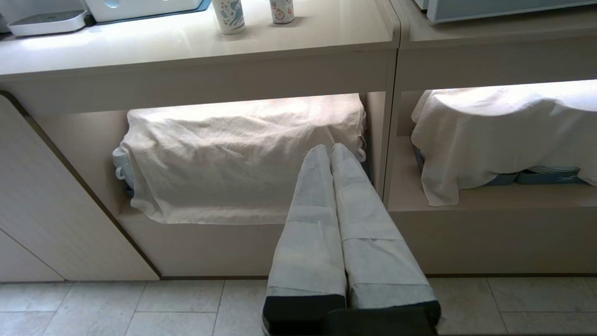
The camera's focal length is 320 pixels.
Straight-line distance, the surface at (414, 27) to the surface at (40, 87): 78 cm.
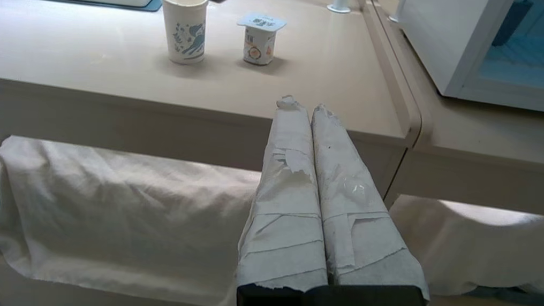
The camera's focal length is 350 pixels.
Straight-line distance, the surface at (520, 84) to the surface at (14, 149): 97 cm.
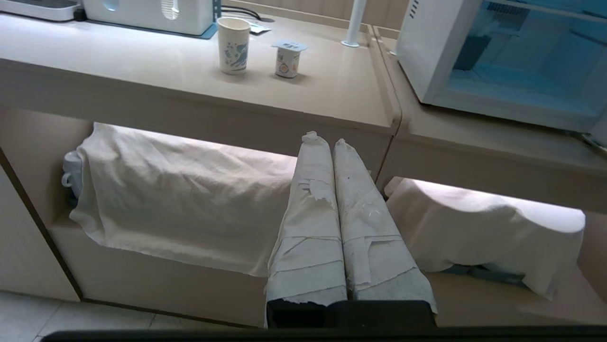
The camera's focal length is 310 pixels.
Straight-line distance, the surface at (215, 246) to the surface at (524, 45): 95 cm.
